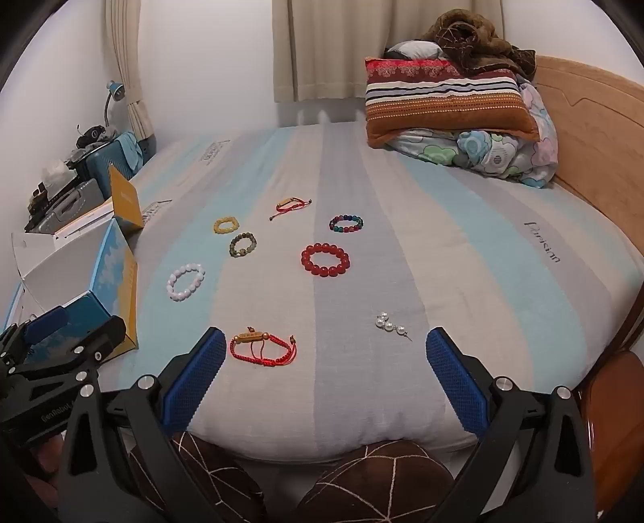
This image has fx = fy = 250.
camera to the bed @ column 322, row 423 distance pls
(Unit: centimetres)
~22.0 centimetres
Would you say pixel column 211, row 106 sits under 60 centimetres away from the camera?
No
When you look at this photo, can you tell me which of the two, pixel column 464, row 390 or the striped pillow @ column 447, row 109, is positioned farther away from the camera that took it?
The striped pillow @ column 447, row 109
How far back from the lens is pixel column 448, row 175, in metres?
~0.706 metres
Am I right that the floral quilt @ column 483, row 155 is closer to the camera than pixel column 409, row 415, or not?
No
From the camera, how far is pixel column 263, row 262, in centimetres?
~40.0 centimetres
